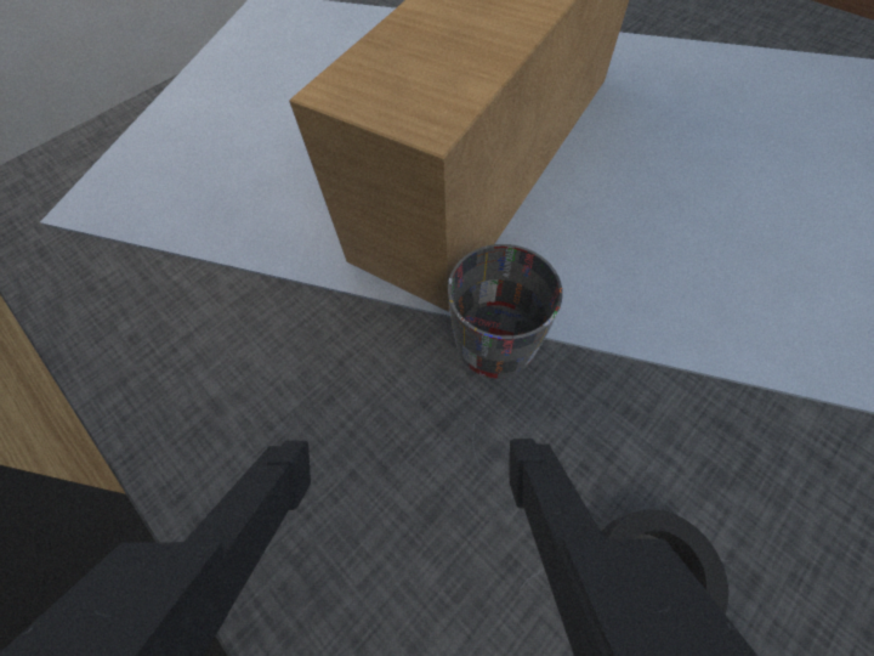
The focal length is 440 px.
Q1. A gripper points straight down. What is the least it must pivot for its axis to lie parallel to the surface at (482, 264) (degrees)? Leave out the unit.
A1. 3

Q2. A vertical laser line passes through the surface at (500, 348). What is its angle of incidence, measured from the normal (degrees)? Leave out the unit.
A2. 87

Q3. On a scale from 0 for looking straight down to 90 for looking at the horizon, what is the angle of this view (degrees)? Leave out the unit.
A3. 29

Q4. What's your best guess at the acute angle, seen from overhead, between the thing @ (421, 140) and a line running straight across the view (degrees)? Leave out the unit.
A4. 59

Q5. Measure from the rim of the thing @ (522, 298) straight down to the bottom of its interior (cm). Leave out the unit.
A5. 5.0

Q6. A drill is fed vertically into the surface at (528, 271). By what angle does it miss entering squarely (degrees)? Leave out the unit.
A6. 87

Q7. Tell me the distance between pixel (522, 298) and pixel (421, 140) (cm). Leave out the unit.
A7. 10.8

